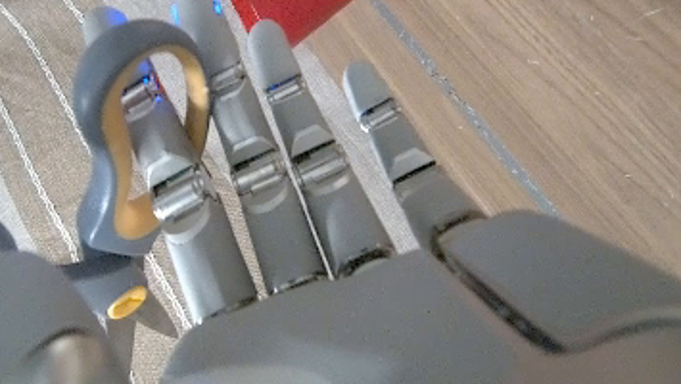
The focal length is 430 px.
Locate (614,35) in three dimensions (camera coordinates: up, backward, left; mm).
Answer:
(74, -252, -133)

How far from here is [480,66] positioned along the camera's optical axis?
14.14 inches

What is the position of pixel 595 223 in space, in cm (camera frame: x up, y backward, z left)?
(-2.0, -35.8, -17.4)

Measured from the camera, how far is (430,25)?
1.254 ft

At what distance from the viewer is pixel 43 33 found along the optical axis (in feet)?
2.348

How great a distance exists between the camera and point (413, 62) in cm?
44.6

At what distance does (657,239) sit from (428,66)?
0.203 meters

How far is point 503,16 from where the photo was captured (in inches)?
12.08

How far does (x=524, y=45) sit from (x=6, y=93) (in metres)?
0.843

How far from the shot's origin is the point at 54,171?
2.145ft

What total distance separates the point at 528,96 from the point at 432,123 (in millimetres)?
157

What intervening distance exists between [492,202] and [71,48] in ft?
2.426

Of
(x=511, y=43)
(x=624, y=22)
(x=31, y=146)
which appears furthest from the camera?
(x=31, y=146)

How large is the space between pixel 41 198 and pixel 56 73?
225mm

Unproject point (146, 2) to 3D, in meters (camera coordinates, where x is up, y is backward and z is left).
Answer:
(0.326, -0.728, 0.361)

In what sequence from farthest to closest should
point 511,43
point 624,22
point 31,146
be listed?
point 31,146, point 511,43, point 624,22

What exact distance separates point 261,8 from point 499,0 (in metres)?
0.154

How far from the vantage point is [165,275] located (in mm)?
613

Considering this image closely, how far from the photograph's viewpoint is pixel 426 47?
0.407 m

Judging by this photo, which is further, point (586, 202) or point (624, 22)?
point (586, 202)

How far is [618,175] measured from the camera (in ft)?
1.017

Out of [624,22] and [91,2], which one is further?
[91,2]
